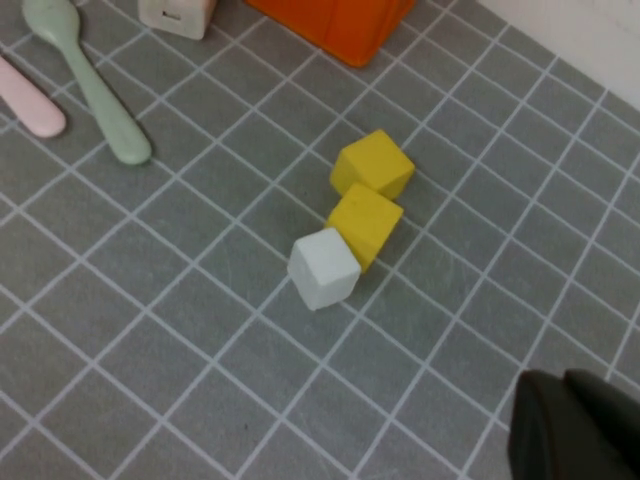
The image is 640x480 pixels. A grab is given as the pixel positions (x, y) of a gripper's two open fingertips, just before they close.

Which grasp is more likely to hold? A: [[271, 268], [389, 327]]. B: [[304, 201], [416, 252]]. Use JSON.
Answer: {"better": "B", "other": "off_balance"}

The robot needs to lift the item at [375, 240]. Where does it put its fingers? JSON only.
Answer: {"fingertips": [[314, 212], [399, 252]]}

